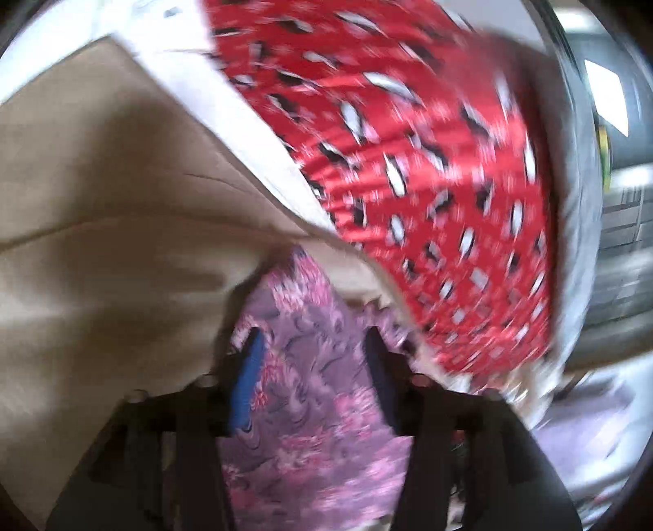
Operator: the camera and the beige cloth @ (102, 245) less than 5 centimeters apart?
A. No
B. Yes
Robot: A
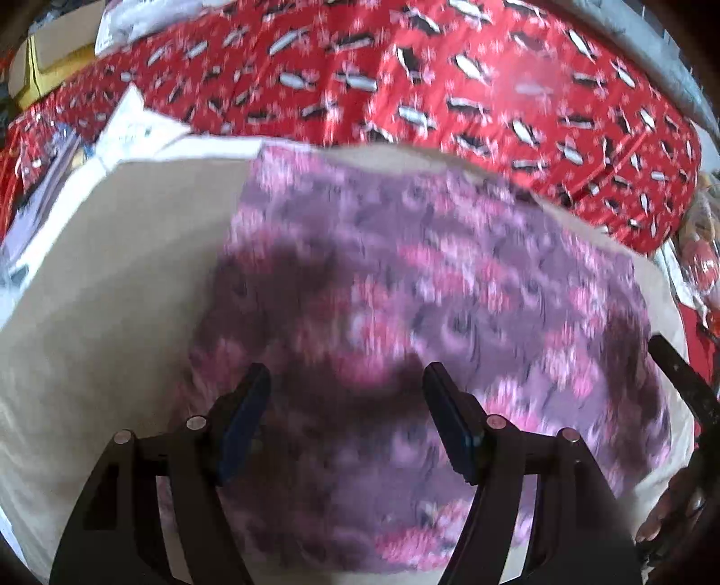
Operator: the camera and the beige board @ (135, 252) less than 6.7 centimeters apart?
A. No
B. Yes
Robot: A
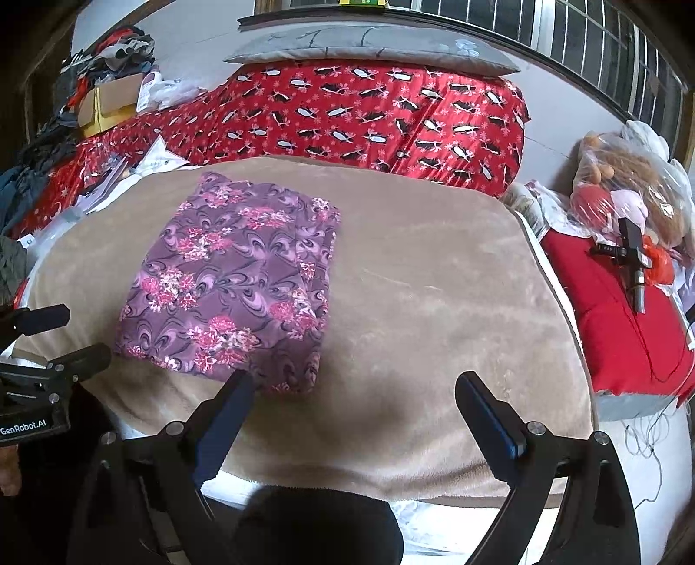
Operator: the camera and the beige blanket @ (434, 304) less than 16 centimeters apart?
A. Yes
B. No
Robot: B
